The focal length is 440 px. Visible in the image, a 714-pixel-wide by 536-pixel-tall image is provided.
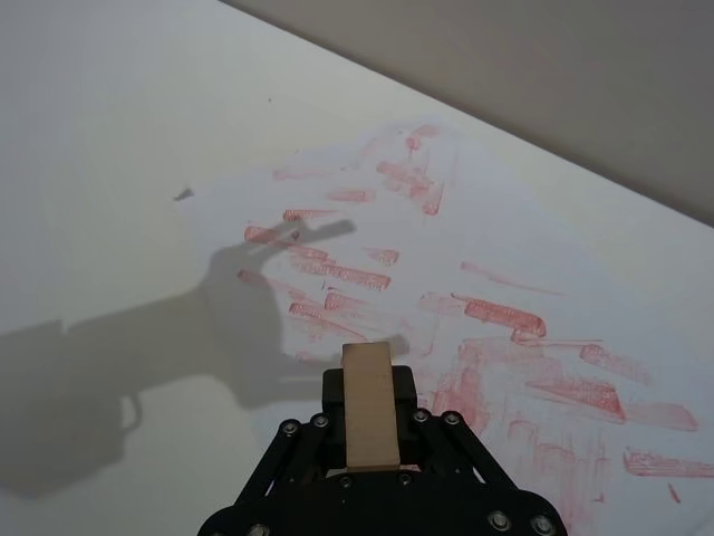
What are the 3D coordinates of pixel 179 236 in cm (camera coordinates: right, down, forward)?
(-10.8, -2.0, 27.1)

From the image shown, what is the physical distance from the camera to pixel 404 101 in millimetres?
362

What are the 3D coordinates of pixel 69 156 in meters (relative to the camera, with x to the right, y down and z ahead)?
(-0.208, -0.082, 0.319)

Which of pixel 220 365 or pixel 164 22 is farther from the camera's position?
pixel 164 22

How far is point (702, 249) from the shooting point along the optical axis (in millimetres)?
264

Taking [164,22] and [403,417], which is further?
[164,22]

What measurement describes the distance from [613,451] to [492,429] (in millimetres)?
53

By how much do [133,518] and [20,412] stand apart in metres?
0.079

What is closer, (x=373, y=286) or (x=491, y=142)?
(x=373, y=286)

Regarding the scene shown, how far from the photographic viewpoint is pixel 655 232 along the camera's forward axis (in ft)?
0.894

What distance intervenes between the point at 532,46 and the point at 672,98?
0.093 meters

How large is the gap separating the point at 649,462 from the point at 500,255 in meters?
0.125

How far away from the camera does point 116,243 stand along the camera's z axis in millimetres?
267

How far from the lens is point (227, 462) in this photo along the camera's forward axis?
0.190 metres

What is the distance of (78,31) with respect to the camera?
0.446 meters

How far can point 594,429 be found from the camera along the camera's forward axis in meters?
0.199

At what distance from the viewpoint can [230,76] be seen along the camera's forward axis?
0.390 m
